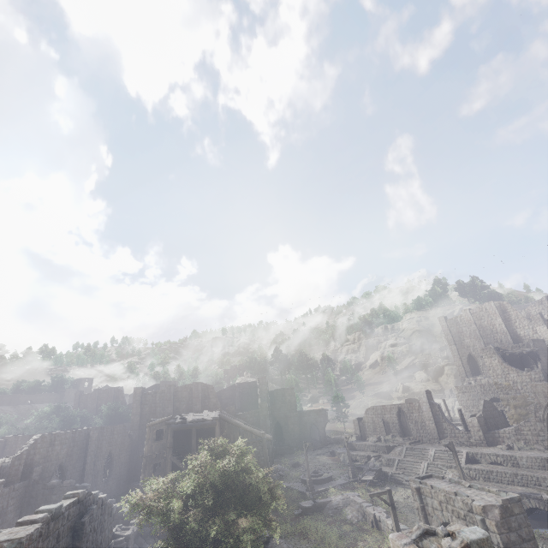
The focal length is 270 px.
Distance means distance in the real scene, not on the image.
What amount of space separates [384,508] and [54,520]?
26801mm

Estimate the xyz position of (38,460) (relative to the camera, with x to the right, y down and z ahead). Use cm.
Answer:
(-2147, 1701, 2503)

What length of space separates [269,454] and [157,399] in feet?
61.8

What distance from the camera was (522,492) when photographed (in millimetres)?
22797

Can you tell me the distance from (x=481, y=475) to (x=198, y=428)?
2821 centimetres

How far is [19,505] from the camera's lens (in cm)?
2233

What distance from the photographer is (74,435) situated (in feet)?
96.7

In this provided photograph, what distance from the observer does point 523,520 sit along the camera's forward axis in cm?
1355

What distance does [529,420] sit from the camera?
2834 cm

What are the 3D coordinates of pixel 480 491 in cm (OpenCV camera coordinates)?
(1182, 1241, 1566)

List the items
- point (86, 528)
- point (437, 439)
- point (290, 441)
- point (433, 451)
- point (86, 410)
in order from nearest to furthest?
point (86, 528) → point (433, 451) → point (437, 439) → point (290, 441) → point (86, 410)

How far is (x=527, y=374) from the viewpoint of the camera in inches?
1442

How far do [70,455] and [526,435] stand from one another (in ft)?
156

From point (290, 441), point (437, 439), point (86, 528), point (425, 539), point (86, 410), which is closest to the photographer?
point (425, 539)

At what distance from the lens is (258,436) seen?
30.4 metres

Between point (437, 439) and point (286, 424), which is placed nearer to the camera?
point (437, 439)

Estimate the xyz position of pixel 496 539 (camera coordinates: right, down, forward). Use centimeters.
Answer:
(1066, 1271, 1314)

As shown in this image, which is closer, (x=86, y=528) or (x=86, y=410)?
(x=86, y=528)

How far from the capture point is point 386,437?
41438mm

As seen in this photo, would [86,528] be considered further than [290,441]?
No

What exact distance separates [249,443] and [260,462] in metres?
2.20

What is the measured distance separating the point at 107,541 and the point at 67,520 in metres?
7.00

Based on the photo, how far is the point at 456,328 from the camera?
2128 inches
